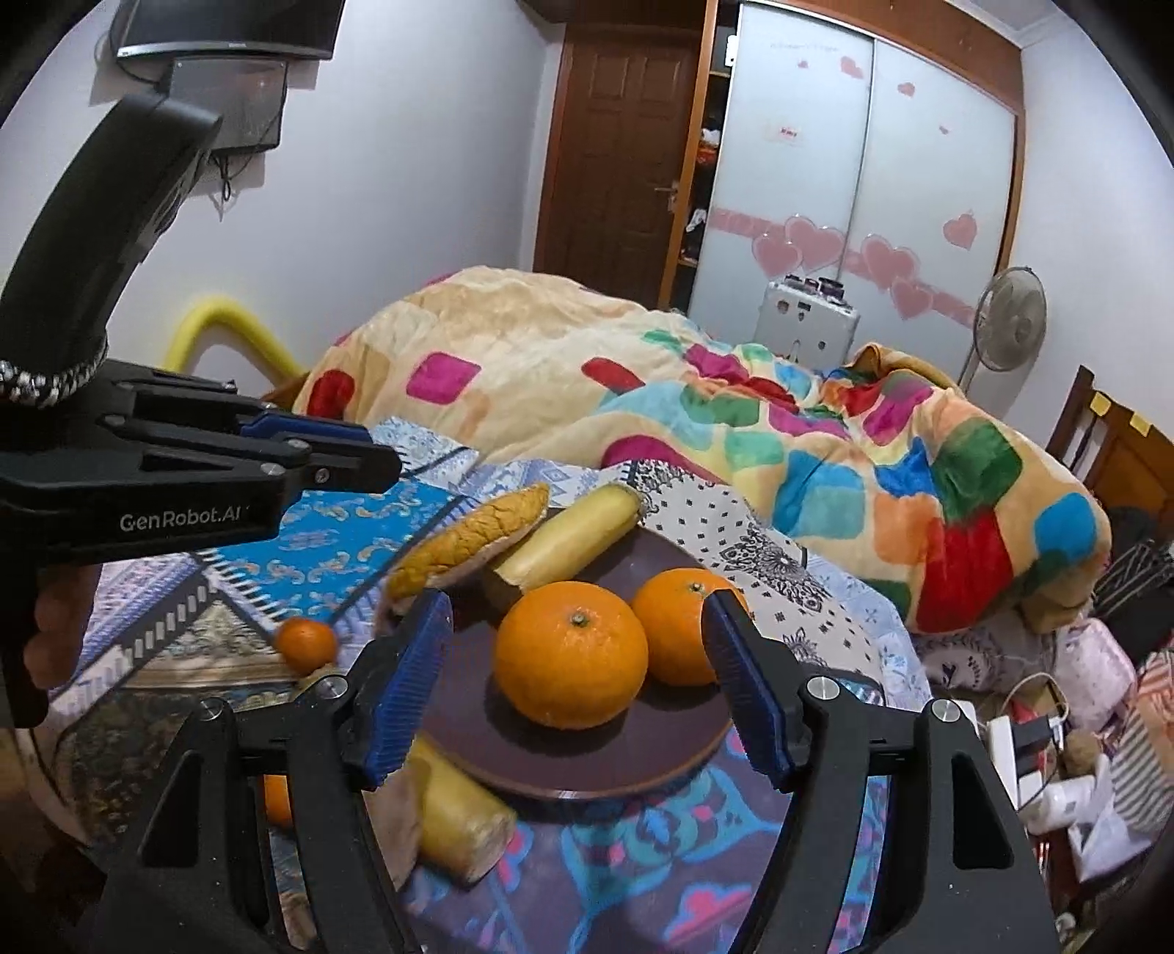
The true width of the long yellow fruit located at <577, 534> is 3.3 cm.
Comparing the big orange located at <572, 647> with the colourful quilt located at <878, 468>, the object at greater depth is the colourful quilt.
The true width of the big orange located at <572, 647> is 6.3 cm.
Between the long yellow fruit located at <577, 534> and the dark purple plate, the greater distance from the camera belongs to the long yellow fruit.
